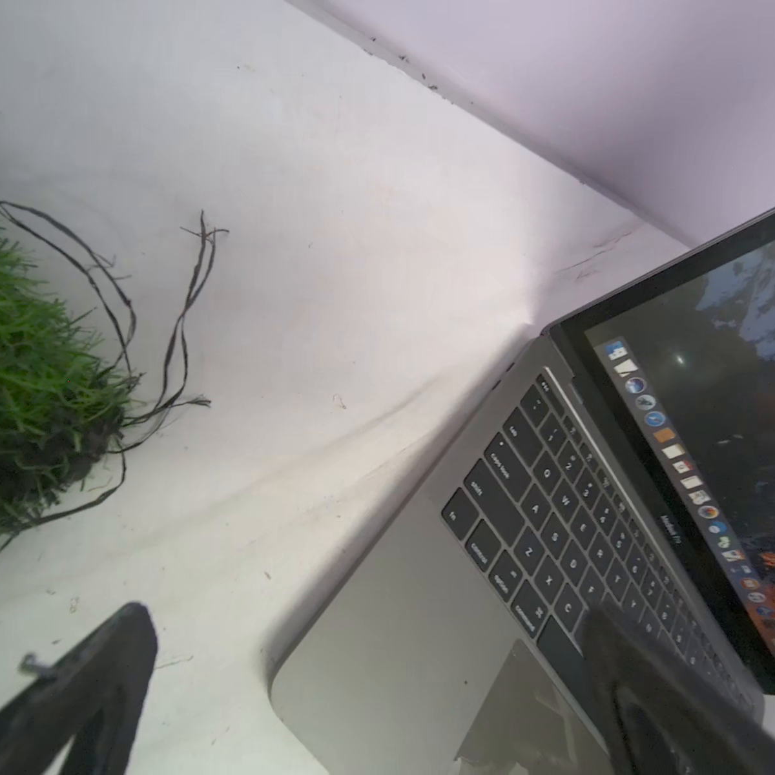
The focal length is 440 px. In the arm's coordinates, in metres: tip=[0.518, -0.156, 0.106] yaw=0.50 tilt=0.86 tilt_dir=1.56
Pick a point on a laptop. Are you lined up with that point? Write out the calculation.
Laptop: pixel (728, 461)
Where the gripper would land if lowered straight down: (267, 576)
Error right in the picture ≈ 0.248 m
Error up in the picture ≈ 0.047 m
Picture right, in the arm's axes = (cos(yaw), sin(yaw)) = (cos(0.50), sin(0.50)) = (0.878, 0.479)
Picture up, in the arm's axes = (-sin(yaw), cos(yaw)) = (-0.479, 0.878)
Move = error right × picture right + error up × picture up = 0.248 × (0.878, 0.479) + 0.047 × (-0.479, 0.878) = (0.195, 0.160) m
Goal = tip + move = (0.518, -0.156) + (0.195, 0.160) = (0.713, 0.004) m
Length of the move = √(0.195² + 0.160²) = 0.252 m
Lined up (within 0.02 m)? 0.252 ≥ 0.02, so no
